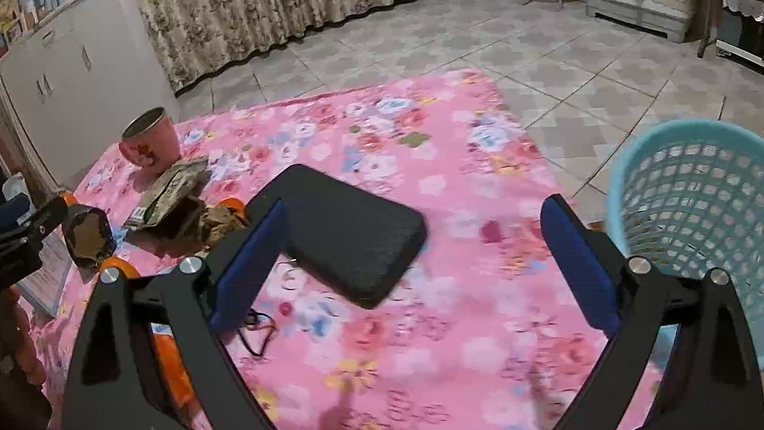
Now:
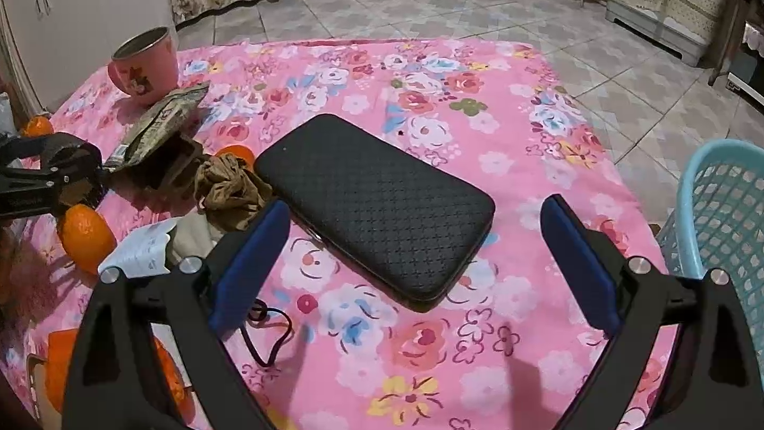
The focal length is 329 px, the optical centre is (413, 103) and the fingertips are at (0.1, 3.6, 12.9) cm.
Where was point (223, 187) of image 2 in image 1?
[218, 229]
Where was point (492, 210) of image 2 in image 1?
[422, 223]
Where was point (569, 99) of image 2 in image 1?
[509, 114]
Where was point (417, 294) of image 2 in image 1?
[364, 295]
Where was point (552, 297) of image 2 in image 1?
[477, 291]
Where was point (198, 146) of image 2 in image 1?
[201, 203]
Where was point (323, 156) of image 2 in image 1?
[293, 198]
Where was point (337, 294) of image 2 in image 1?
[307, 300]
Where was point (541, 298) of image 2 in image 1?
[466, 292]
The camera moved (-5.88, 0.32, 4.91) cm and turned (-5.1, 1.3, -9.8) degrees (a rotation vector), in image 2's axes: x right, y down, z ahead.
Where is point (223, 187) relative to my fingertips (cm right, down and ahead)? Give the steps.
Same point in image 1: (218, 229)
Lens distortion: too large to triangulate
Depth by eye ~ 16.0 cm
Right of the camera ~ -10.9 cm
Down from the camera ~ 4.8 cm
From the fingertips = (right, down, depth) - fingertips = (-10.9, 4.8, 16.0) - (0.1, 3.6, 12.9) = (-11.0, 1.2, 3.1) cm
If I closed now, would that point be between the fingertips? no
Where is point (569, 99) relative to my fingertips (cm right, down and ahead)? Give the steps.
Same point in image 1: (509, 114)
Lens distortion: too large to triangulate
Depth by eye ~ 30.1 cm
Right of the camera ~ 15.5 cm
Down from the camera ~ -0.5 cm
From the fingertips = (right, down, depth) - fingertips = (15.5, -0.5, 30.1) - (0.1, 3.6, 12.9) = (15.4, -4.1, 17.2) cm
If I closed now, would that point be between the fingertips? no
